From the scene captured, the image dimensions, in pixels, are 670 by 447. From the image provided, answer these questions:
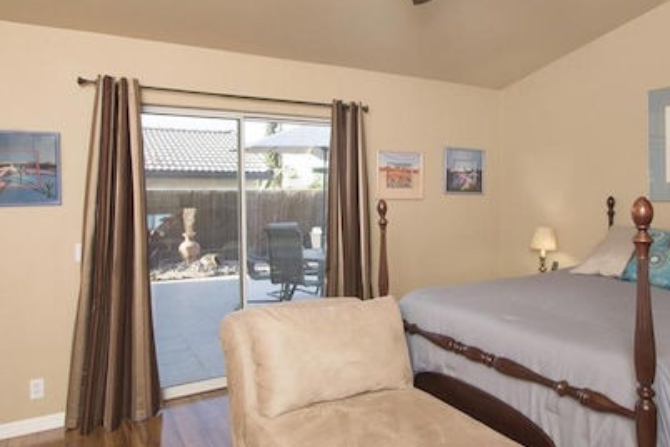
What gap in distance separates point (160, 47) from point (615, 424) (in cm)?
324

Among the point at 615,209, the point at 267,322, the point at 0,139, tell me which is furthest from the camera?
the point at 615,209

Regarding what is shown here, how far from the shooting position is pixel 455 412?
6.56 ft

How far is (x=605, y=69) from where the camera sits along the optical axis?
3643mm

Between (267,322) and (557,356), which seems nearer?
(557,356)

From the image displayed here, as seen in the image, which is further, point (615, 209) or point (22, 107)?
point (615, 209)

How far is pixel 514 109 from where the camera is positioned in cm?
453

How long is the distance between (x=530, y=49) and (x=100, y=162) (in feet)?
10.4

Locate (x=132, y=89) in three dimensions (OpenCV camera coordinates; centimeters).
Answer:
(-121, -83, 319)

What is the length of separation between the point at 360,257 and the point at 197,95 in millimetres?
1648

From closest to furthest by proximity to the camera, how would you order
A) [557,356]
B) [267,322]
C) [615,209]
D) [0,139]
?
1. [557,356]
2. [267,322]
3. [0,139]
4. [615,209]

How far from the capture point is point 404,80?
165 inches

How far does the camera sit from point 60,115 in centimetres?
314

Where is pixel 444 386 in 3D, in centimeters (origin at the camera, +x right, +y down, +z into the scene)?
(51, 74, 232)

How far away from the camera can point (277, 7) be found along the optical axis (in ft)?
9.99

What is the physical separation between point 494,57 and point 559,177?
115cm

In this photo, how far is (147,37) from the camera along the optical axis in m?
3.29

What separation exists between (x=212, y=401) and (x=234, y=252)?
100 centimetres

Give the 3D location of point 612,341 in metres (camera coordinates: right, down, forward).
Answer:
(1.01, 0.42, 1.75)

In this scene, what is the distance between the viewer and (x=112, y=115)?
10.3 feet

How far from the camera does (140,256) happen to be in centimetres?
322

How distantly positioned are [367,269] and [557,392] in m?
2.31
